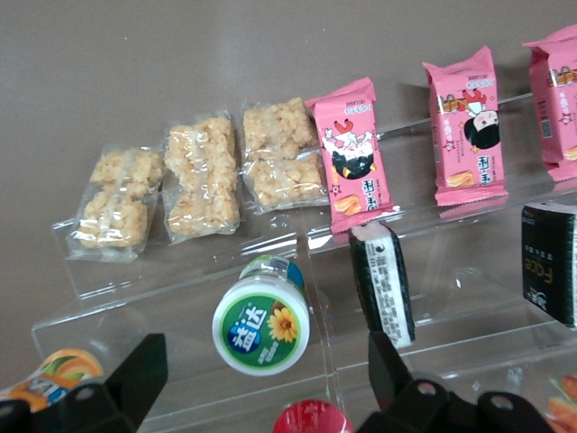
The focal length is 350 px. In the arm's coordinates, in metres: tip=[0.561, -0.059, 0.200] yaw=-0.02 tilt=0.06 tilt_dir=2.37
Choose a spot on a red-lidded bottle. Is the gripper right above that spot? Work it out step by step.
Red-lidded bottle: pixel (311, 419)
Where the gripper would land: (278, 307)
Gap right in the picture ≈ 0.017 m
Gap up in the picture ≈ -0.071 m
Picture right, in the arm's axes = (cos(yaw), sin(yaw)) = (cos(-0.02), sin(-0.02)) = (1.000, -0.020)
Picture up, in the arm's axes = (-sin(yaw), cos(yaw)) = (0.020, 1.000)
Move = gap right · picture right + gap up · picture up = 0.017 · (1.000, -0.020) + (-0.071) · (0.020, 1.000) = (0.016, -0.071) m
Goal = tip + move = (0.561, -0.059) + (0.016, -0.071) = (0.577, -0.130) m
Distance to move = √(0.016² + (-0.071)²) = 0.073 m
Lined up (within 0.02 m)? 0.073 ≥ 0.02, so no
